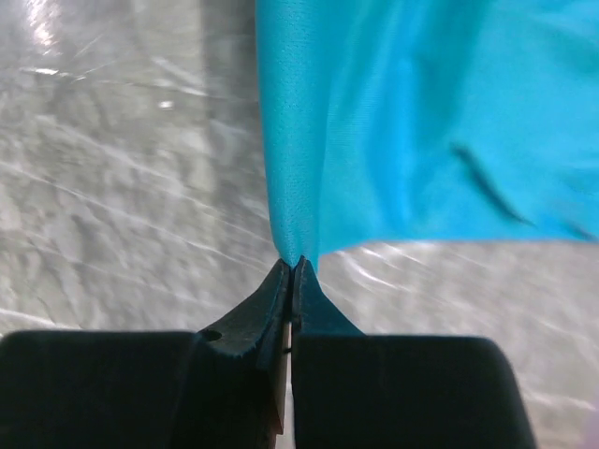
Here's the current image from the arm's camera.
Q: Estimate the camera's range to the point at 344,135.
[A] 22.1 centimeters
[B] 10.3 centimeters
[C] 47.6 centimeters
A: A
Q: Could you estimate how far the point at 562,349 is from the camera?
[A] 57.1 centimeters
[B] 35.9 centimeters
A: B
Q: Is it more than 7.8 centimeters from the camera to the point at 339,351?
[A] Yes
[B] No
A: B
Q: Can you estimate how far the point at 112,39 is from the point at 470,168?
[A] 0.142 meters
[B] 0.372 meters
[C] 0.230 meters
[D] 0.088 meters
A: C
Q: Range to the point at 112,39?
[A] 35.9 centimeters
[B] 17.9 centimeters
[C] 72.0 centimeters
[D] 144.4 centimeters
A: B
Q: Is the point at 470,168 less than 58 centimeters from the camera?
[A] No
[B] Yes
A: B
